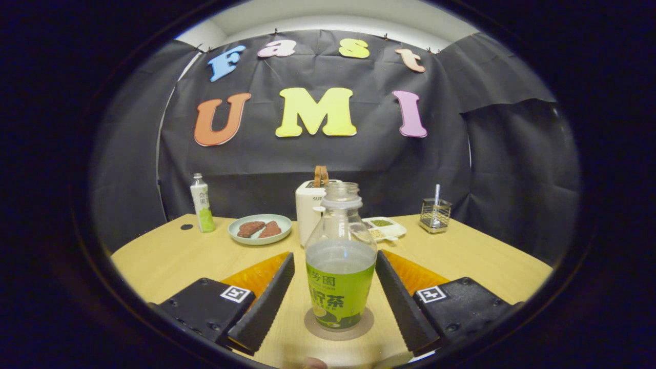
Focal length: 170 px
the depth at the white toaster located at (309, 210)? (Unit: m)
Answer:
Around 0.339 m.
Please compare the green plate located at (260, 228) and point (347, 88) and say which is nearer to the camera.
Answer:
It's the green plate located at (260, 228).
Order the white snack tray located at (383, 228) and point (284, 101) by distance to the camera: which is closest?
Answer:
Should be the white snack tray located at (383, 228).
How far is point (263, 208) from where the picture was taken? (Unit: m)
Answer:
It's about 0.608 m away.
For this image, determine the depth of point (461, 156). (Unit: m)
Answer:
Looks like 0.693 m.
